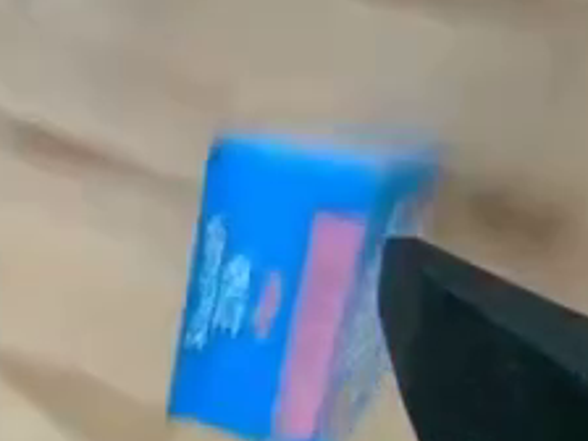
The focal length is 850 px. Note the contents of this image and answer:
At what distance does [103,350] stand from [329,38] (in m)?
0.158

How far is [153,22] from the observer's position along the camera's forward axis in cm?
33.8

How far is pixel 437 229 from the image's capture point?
32.5 centimetres

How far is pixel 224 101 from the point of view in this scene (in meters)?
0.336

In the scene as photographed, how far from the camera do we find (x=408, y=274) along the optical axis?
0.341ft

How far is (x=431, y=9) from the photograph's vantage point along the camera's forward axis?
31.7 centimetres

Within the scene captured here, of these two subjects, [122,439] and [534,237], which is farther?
[122,439]

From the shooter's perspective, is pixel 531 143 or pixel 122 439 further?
pixel 122 439

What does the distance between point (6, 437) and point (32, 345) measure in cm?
4.5

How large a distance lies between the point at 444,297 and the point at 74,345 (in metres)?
0.292

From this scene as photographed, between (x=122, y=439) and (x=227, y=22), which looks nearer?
(x=227, y=22)

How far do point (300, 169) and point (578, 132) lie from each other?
150 millimetres

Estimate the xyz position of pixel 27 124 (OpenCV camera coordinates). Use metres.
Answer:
(-0.115, -0.041, 0.355)

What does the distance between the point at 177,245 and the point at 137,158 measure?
0.039 meters

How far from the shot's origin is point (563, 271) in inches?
12.52

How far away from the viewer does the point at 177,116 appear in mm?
340

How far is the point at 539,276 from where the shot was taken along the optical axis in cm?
32.0

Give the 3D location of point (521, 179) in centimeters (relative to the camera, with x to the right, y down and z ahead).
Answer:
(7.5, -1.5, 31.8)

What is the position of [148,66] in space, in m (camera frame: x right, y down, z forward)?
(-0.059, -0.063, 0.341)

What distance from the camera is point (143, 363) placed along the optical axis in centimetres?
35.4

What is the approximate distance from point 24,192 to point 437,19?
0.598 feet
